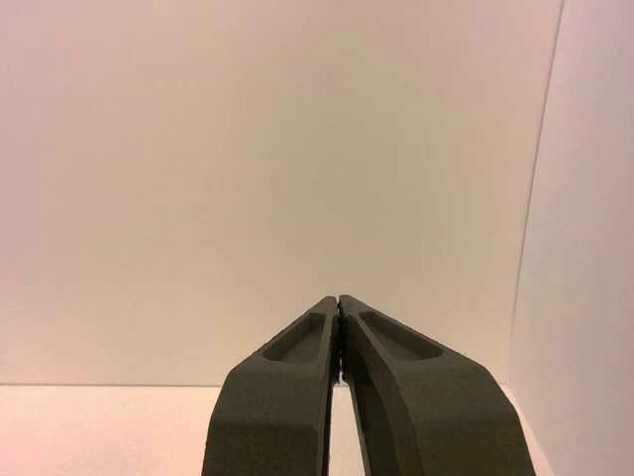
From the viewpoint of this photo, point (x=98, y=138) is 42.0 centimeters away.
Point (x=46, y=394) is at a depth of 50.9 centimeters.
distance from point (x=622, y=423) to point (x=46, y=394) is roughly 59.7 centimeters
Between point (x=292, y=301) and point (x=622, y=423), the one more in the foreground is point (x=622, y=423).
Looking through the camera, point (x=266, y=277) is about 46.6 centimeters away.
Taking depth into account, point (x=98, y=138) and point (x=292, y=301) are 26.3 centimeters apart.
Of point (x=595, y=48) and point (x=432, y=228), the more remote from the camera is point (x=432, y=228).
